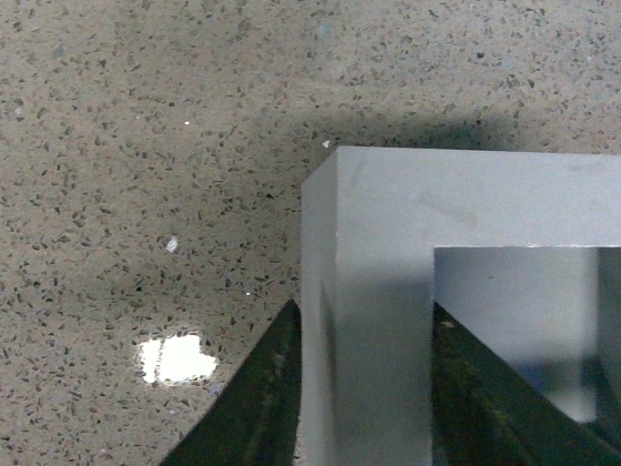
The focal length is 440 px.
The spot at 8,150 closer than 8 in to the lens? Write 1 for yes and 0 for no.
1
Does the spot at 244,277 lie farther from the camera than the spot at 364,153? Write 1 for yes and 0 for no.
1
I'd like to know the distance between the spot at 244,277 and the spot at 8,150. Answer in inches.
3.6 in.
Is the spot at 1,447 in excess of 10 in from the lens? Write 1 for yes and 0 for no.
0
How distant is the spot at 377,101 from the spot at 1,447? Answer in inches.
7.2 in.
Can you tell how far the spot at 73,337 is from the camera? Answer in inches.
6.1 in.
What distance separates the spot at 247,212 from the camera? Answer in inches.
6.4 in.
